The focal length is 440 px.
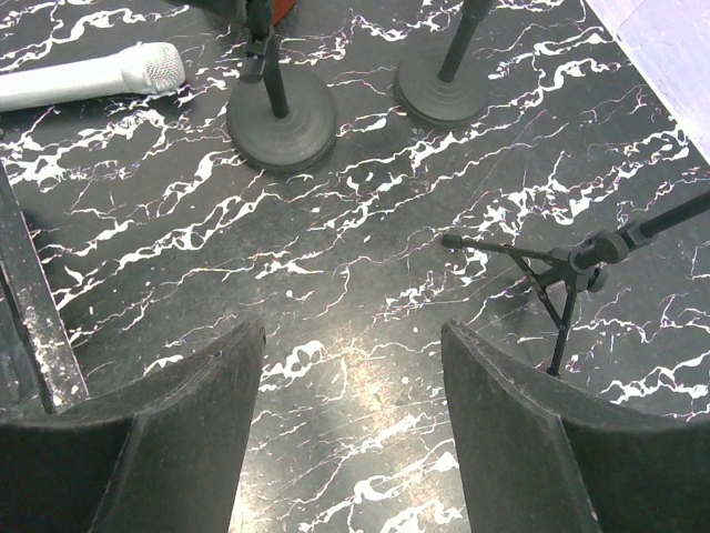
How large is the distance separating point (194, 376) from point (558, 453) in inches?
2.78

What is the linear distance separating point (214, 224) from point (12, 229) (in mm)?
190

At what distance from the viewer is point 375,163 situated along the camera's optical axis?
1.528 feet

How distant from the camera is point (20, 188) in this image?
422 mm

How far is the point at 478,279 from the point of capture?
44.2 cm

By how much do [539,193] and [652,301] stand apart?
16.3 cm

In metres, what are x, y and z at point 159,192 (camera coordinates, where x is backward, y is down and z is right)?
(-0.434, -0.078, -0.197)

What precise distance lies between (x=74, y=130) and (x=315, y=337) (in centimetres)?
32.7

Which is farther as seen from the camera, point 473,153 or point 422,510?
point 473,153

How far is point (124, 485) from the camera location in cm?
6.1

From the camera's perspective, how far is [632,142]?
1.661 feet

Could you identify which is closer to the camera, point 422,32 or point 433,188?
point 433,188

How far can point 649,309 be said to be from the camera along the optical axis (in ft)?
1.481

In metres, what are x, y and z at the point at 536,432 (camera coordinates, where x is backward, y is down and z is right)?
(-0.071, 0.027, 0.030)

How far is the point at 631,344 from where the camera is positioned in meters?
0.439

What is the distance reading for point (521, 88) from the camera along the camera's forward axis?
20.15 inches

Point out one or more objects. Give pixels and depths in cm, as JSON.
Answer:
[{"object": "tripod stand", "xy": [555, 279], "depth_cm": 40.0}]
